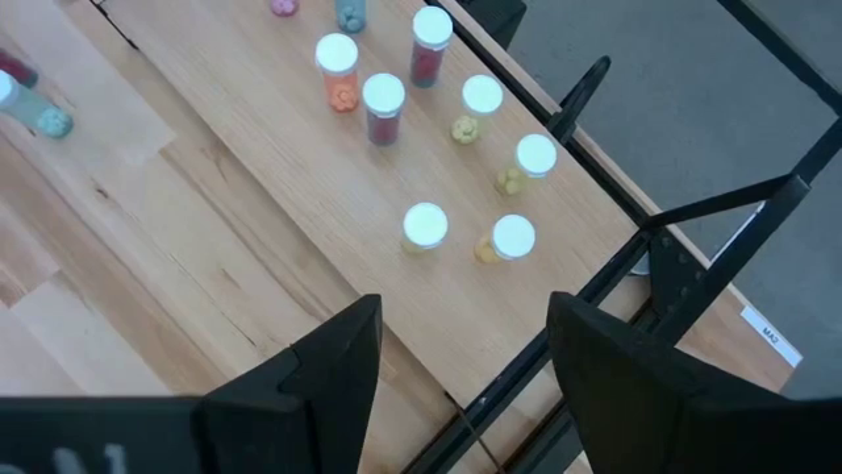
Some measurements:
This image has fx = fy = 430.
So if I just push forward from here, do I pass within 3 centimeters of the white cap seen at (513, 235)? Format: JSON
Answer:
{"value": false}
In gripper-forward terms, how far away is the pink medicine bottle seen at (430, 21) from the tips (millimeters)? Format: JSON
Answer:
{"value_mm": 212}
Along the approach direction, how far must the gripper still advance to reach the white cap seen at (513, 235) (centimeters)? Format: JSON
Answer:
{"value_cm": 14.8}
